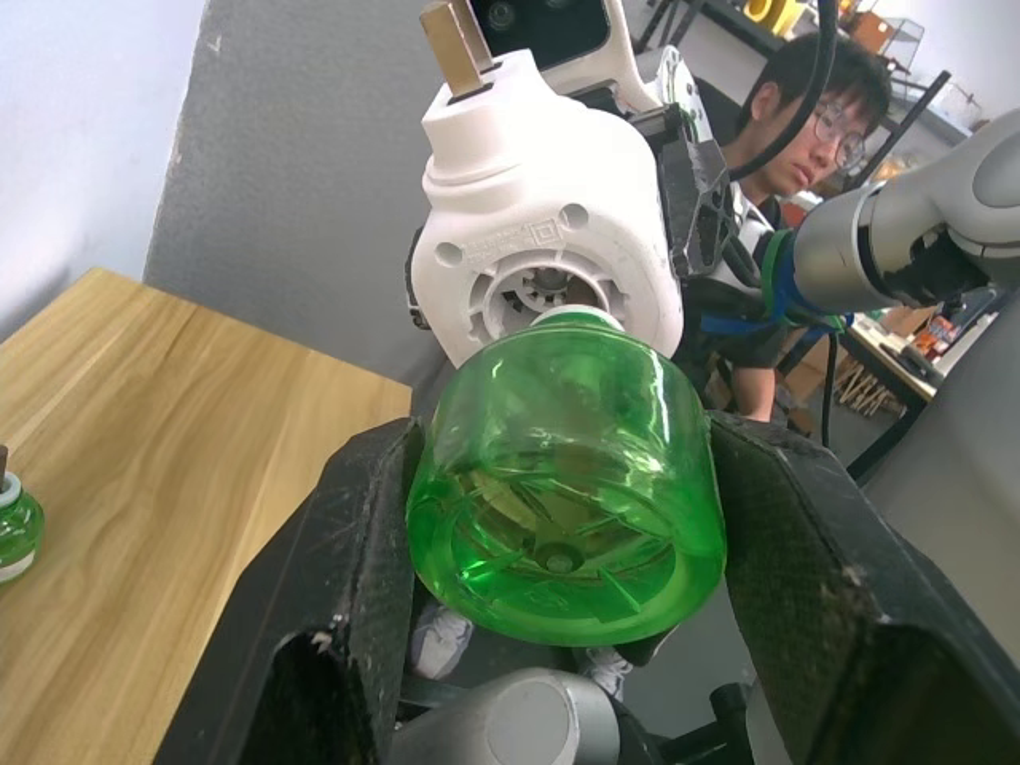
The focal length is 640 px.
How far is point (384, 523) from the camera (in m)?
0.073
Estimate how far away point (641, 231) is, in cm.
11.3
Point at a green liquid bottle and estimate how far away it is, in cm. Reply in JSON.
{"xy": [564, 517], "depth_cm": 8.4}
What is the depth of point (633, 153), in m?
0.124
